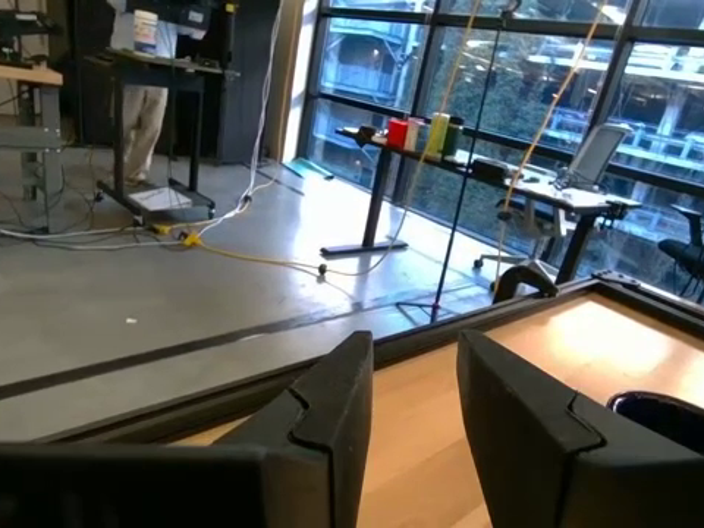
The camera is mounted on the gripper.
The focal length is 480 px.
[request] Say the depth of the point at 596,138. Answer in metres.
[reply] The depth is 2.783 metres.
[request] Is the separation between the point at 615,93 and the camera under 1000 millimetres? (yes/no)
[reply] No
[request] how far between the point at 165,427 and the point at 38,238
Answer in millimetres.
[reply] Just about 2614 millimetres.
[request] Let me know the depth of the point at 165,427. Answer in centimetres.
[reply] Depth: 30.7 centimetres.
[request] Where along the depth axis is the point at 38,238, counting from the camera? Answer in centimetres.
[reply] Roughly 244.2 centimetres from the viewpoint.
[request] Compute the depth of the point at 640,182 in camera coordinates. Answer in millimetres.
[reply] I'd estimate 2944 millimetres.
